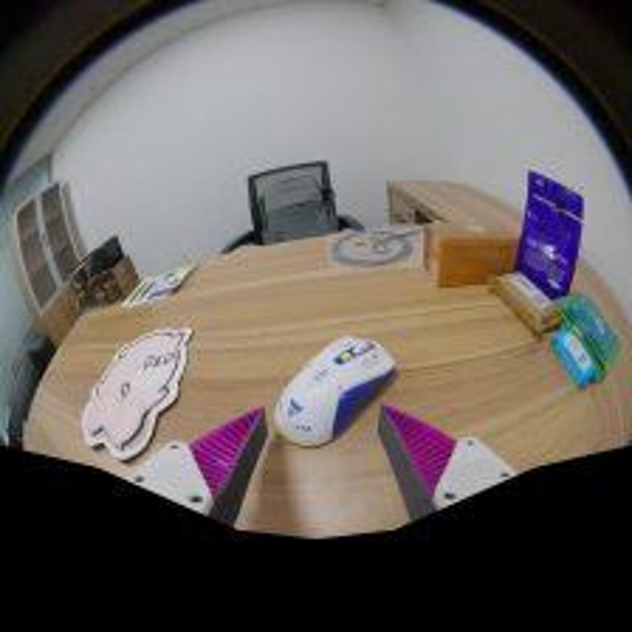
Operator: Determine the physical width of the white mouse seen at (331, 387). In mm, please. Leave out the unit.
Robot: 61
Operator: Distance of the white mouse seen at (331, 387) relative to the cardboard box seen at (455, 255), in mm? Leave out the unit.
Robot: 274
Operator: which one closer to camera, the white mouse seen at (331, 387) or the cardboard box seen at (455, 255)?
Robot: white mouse
